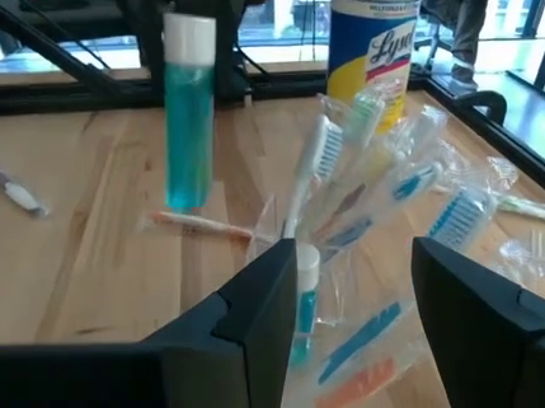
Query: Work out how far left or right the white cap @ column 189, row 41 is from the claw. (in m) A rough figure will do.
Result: 0.07 m to the left.
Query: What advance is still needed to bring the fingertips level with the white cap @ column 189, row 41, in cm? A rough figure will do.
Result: 10 cm.
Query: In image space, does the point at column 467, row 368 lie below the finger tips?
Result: Yes.
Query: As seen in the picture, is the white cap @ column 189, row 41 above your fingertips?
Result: Yes.
